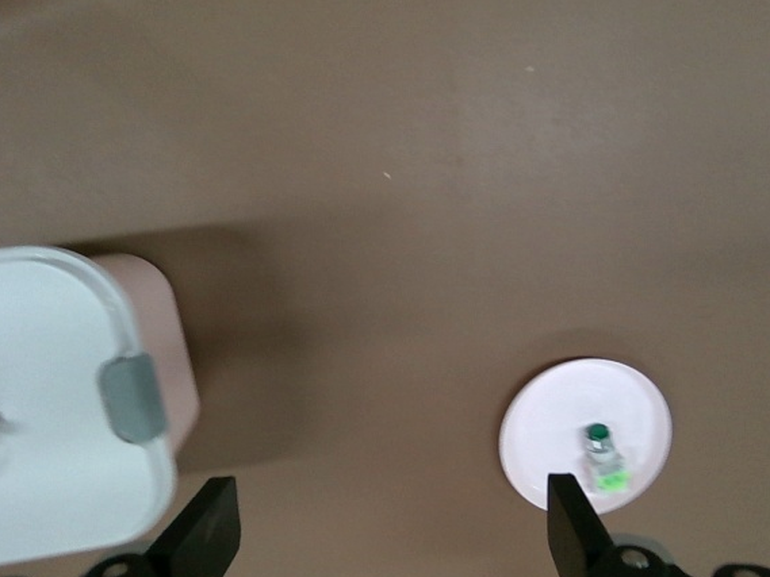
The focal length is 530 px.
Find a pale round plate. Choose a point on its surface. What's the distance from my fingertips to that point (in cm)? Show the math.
Where the fingertips would meet: pixel (393, 484), depth ≈ 16.4 cm
Pale round plate: pixel (577, 393), depth ≈ 56.1 cm
Ahead = object depth − fingertip depth = 56.1 − 16.4 = 39.7 cm
Right of the fingertips ≈ 17.1 cm
Down from the fingertips ≈ 4.8 cm
Total distance = √(ahead² + right² + down²) = √(39.7² + 17.1² + 4.8²) = 43.5 cm
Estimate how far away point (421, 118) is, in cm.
49.7
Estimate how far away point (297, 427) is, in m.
0.559
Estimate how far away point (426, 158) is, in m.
0.506
